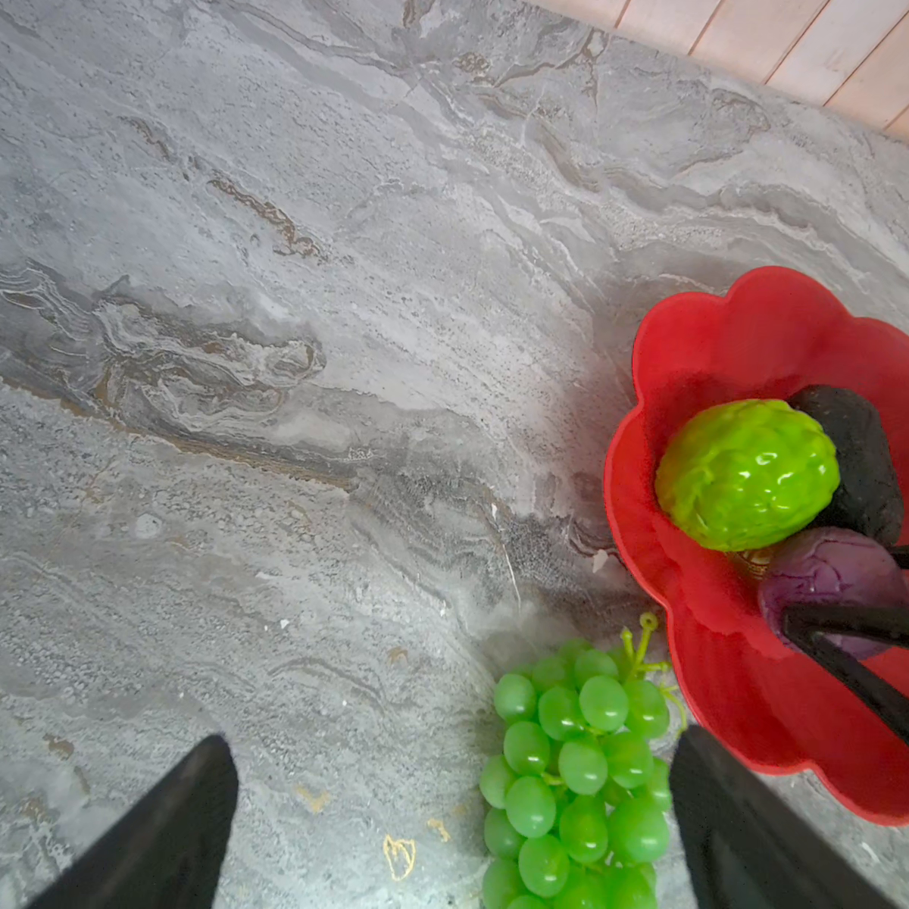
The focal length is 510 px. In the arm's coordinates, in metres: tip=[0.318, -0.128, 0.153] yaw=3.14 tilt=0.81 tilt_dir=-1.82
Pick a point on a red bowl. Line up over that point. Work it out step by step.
Red bowl: pixel (771, 315)
Spot straight below the gripper: (368, 696)
Error right in the picture: about 0.216 m
Error up in the picture: about 0.185 m
Picture right, in the arm's axes = (cos(yaw), sin(yaw)) = (cos(3.14), sin(3.14)) = (-1.000, 0.002)
Picture up, in the arm's axes = (-sin(yaw), cos(yaw)) = (-0.002, -1.000)
Move = error right * picture right + error up * picture up = 0.216 * (-1.000, 0.002) + 0.185 * (-0.002, -1.000) = (-0.216, -0.185) m
New position = tip + move = (0.318, -0.128) + (-0.216, -0.185) = (0.102, -0.313) m
Distance to move = sqrt((-0.216)^2 + (-0.185)^2) = 0.284 m
Already lined up (within 0.02 m)? 0.284 >= 0.02, so no
